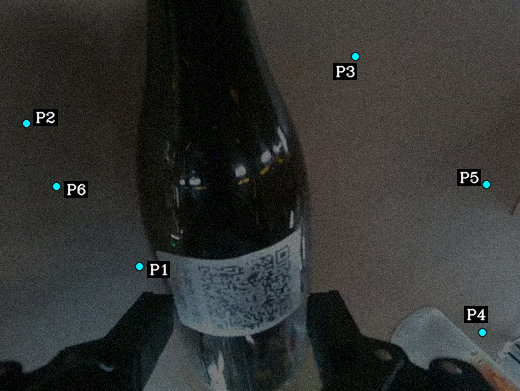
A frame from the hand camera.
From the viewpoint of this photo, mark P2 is 5.8 in away.
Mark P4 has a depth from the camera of 24.3 in.
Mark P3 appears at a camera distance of 7.8 in.
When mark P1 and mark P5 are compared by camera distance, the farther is mark P5.
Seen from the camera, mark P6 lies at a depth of 6.5 in.
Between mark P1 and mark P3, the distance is 7.8 in.
